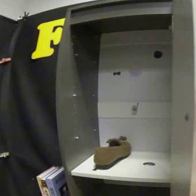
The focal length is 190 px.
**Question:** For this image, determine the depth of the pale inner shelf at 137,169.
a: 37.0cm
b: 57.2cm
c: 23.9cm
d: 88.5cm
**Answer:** b: 57.2cm

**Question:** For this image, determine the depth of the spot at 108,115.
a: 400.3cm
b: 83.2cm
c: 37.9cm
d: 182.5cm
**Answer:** b: 83.2cm

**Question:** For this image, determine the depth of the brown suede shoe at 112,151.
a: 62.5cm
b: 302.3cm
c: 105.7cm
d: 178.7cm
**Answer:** a: 62.5cm

